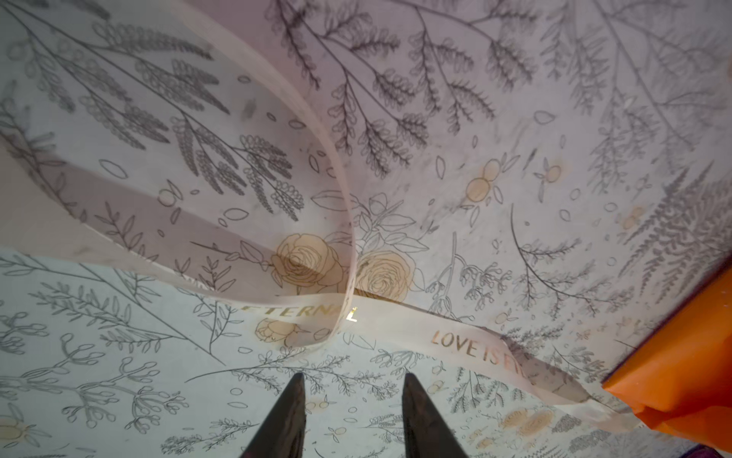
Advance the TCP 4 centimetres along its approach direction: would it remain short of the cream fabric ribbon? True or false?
True
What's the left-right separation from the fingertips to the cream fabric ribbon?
7.7 centimetres right
